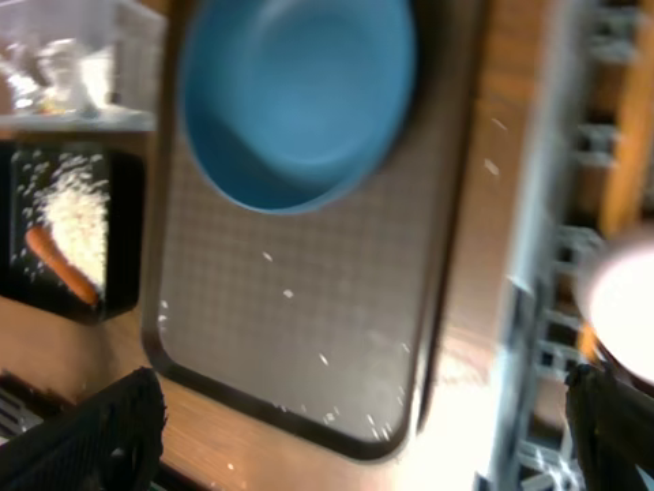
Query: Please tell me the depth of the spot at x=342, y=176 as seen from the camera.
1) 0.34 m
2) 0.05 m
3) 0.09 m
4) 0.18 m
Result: 1
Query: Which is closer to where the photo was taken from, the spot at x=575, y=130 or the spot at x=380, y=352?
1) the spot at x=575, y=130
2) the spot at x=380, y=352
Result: 1
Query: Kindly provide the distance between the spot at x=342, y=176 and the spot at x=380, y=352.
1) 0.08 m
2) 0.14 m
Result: 2
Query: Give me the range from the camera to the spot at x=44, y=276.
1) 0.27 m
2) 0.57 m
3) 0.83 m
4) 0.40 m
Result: 2
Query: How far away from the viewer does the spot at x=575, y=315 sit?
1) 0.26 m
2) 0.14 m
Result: 1
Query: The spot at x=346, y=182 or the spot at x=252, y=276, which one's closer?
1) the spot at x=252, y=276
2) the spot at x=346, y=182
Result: 2
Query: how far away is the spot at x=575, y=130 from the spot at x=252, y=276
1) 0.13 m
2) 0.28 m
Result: 2
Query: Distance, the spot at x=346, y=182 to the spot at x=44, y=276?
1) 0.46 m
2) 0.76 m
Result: 1
